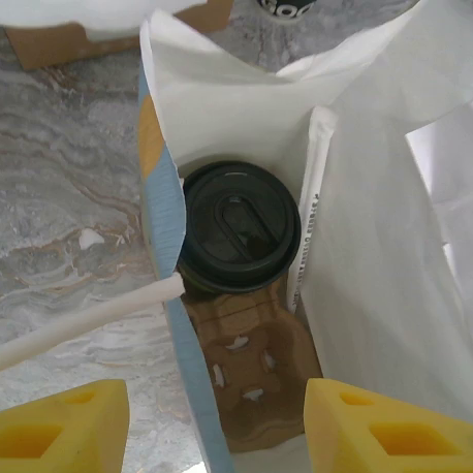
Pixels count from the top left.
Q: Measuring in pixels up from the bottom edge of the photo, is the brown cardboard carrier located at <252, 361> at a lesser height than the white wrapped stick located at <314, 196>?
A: yes
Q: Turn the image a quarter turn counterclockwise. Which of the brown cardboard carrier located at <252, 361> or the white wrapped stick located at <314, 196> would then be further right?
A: the brown cardboard carrier
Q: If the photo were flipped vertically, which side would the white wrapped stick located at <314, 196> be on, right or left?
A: right
